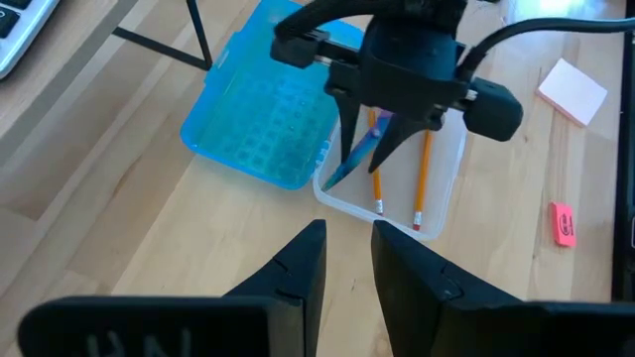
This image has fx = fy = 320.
Question: Robot, how far are your fingertips from the blue lid at (259, 124)? Report lengths in millimeters. Say it as you would aloud.
Answer: Two hundred sixty-seven millimetres.

Question: Does the end effector need a leftward or rightward shift to align with the orange pencil at (420, 202)?
Answer: Right.

Question: How far must the jaws travel forward to reach the level of the orange pencil at (420, 202)? Report lengths in millimeters. Say it as you would aloud.
Answer: Two hundred nineteen millimetres.

